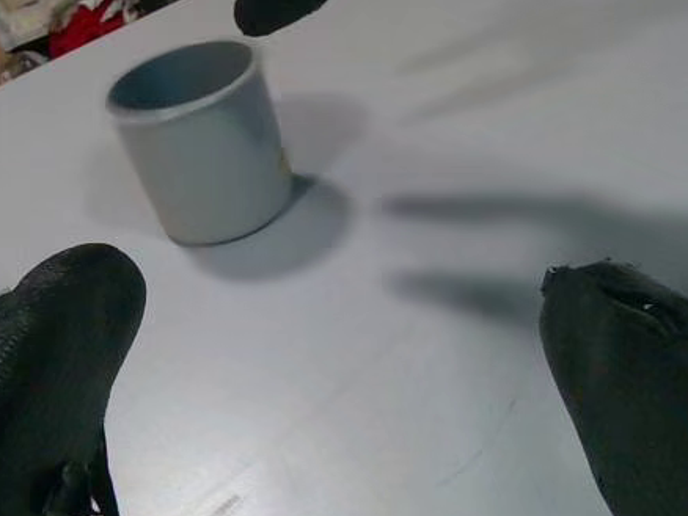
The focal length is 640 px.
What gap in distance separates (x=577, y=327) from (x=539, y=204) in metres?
0.211

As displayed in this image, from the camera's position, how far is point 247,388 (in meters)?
0.247

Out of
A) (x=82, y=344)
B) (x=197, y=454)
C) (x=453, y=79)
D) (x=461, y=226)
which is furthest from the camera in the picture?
(x=453, y=79)

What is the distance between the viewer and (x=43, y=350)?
69 mm

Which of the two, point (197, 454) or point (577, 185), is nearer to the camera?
point (197, 454)

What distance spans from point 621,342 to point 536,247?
0.648 feet

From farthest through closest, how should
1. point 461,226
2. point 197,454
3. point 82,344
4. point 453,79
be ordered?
point 453,79
point 461,226
point 197,454
point 82,344

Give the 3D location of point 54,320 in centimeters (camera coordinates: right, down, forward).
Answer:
(-3.4, 0.8, 7.3)

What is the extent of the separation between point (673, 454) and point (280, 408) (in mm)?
177

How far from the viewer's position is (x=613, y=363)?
0.281 feet

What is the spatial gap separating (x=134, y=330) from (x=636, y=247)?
0.225 meters

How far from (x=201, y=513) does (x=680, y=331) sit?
177 mm

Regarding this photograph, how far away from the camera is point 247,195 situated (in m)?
0.305

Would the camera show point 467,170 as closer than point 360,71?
Yes

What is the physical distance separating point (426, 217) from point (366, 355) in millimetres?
82

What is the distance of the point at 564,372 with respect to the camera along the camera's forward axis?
0.099 metres

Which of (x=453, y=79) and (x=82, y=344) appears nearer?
(x=82, y=344)

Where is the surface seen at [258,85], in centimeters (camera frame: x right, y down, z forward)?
(-4.0, -8.0, 29.0)

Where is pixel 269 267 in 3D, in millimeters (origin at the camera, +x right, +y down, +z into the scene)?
(-35, 4, 296)

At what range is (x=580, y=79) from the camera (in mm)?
368

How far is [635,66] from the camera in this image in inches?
14.45

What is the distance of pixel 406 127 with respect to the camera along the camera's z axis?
363mm

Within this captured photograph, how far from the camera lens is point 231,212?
30.5cm
